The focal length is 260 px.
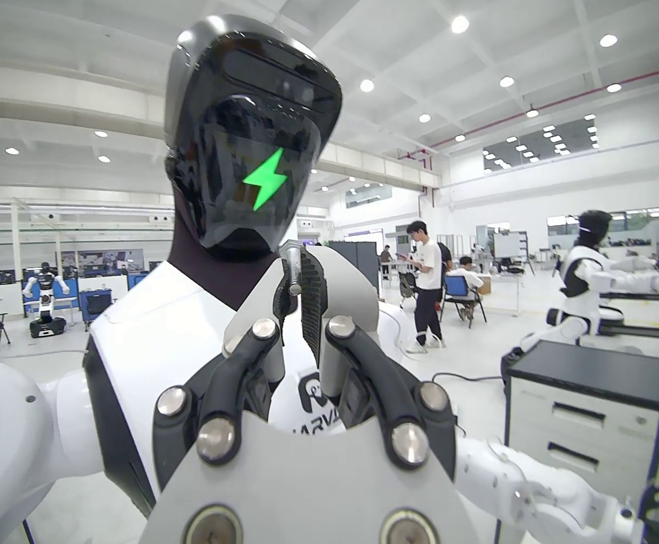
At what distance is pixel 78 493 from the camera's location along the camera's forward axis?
131.8cm

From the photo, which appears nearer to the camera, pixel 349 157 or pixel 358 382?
pixel 358 382

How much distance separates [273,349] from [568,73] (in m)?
6.768

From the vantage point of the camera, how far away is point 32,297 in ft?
11.301

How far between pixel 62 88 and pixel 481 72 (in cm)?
636.3

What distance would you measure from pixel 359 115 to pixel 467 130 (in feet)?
8.863

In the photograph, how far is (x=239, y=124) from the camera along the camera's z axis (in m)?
0.214

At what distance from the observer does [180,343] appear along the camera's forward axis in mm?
220

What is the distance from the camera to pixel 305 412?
22.1cm

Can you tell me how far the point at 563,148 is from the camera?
5129mm

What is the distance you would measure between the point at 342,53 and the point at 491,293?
15.182 feet

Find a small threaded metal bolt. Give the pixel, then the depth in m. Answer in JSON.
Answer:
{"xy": [291, 260], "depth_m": 0.130}

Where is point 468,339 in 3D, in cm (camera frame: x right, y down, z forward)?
(175.9, 88.6, 336.1)

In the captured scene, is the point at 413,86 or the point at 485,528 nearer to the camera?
the point at 485,528

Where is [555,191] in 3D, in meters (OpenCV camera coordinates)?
(4.570, -1.625, 5.161)

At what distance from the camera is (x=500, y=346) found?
3.069 m

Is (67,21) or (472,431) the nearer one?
(472,431)

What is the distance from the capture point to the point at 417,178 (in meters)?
7.013
